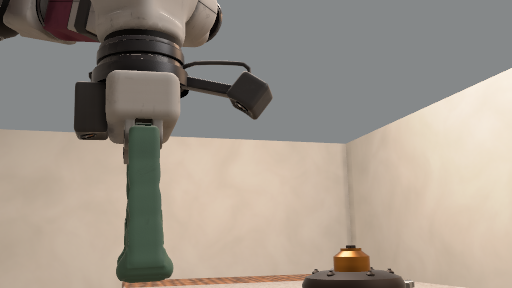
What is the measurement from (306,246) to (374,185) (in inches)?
27.09

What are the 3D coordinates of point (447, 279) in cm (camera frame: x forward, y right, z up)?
(258.6, 104.0, -73.6)

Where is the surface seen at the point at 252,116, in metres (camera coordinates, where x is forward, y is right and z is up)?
(0.352, -0.003, 0.020)

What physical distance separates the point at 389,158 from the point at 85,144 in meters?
2.07

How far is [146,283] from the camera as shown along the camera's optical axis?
2394 mm

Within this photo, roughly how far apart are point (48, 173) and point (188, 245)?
1057 mm

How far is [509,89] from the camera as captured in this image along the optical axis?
2219 millimetres

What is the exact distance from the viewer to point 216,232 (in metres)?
3.40

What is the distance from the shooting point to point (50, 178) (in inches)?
124.95

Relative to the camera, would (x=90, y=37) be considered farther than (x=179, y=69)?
Yes

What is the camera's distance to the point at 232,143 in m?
3.57

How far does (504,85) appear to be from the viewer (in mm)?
2250

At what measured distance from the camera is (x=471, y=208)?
2.43 m

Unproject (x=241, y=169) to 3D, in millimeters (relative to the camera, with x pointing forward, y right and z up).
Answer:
(3547, -108, -190)

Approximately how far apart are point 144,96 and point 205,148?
321.1cm

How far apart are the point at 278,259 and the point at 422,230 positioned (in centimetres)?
110.9

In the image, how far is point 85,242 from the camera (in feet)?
10.34

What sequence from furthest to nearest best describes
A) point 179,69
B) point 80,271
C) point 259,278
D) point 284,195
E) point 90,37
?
point 284,195, point 80,271, point 259,278, point 90,37, point 179,69

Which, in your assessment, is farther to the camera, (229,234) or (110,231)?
(229,234)

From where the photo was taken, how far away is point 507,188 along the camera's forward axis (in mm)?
2208

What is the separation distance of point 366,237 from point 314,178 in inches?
23.20

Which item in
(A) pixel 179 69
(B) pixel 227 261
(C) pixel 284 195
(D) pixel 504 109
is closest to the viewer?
(A) pixel 179 69

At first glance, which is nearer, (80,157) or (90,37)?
(90,37)
